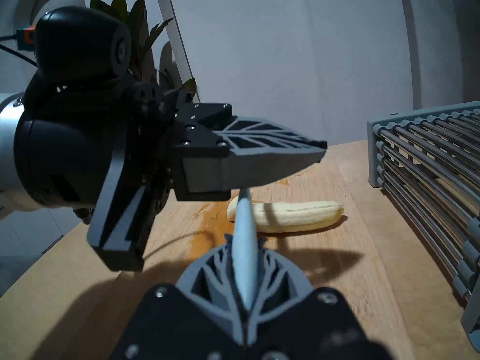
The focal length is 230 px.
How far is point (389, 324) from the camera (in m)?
0.129
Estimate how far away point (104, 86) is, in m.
0.105
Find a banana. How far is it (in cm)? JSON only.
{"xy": [289, 217], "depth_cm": 23.0}
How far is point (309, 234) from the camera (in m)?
0.228
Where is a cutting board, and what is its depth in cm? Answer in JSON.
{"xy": [356, 276], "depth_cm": 17.0}
